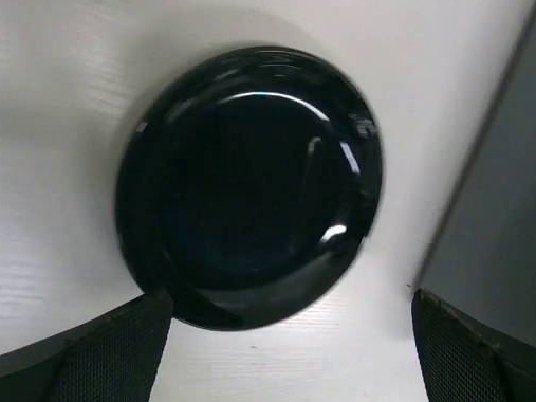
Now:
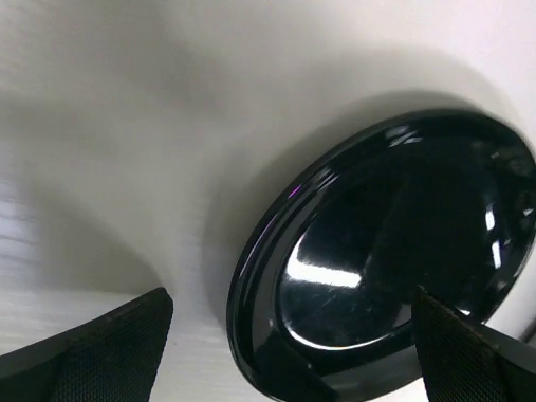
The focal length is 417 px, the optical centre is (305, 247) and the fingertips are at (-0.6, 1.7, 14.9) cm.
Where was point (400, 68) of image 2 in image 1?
[213, 22]
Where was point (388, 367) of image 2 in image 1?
[286, 286]
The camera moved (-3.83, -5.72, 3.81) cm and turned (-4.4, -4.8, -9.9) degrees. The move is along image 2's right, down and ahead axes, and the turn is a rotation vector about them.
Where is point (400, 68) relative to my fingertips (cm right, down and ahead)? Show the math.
Same point in image 1: (213, 22)
Lens distortion: small
Corrected for the turn = (213, 22) rotated by (4.4, 4.8, 9.9) degrees = (289, -28)
Shift in x = 289 - 400 = -111 px
Pixels from centre = 289 - 305 = -16 px
Depth = (focal length * move right - pixels from centre * move ahead) / shift = (417 * (-3.83) - (-16) * 3.81) / (-111) = (-1597.11 - (-60.96)) / (-111) = -1536.15 / (-111) = 13.8 cm
Right of the camera = (x - centre x) * depth / focal length = (400 - 305) * 13.8 / 417 = 3.1 cm
Down from the camera = (y - centre y) * depth / focal length = (68 - 247) * 13.8 / 417 = -5.9 cm
From the fingertips = (right, down, depth) - fingertips = (3.1, -5.9, 13.8) - (-0.6, 1.7, 14.9) = (3.7, -7.6, -1.1) cm
Between the fingers? no
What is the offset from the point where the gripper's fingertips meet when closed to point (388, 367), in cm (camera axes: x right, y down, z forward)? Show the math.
Same point in image 1: (286, 286)
Lens distortion: small
Corrected for the turn = (286, 286) rotated by (4.4, 4.8, 9.9) degrees = (317, 253)
Shift in y = 253 - 367 = -114 px
Pixels from centre = 253 - 247 = 6 px
Depth = (focal length * move down - pixels from centre * move ahead) / shift = (417 * (-5.72) - 6 * 3.81) / (-114) = (-2385.24 - 22.86) / (-114) = -2408.1 / (-114) = 21.1 cm
Right of the camera = (x - centre x) * depth / focal length = (388 - 305) * 21.1 / 417 = 4.2 cm
Down from the camera = (y - centre y) * depth / focal length = (367 - 247) * 21.1 / 417 = 6.1 cm
From the fingertips = (right, down, depth) - fingertips = (4.2, 6.1, 21.1) - (-0.6, 1.7, 14.9) = (4.8, 4.4, 6.2) cm
Between the fingers? no
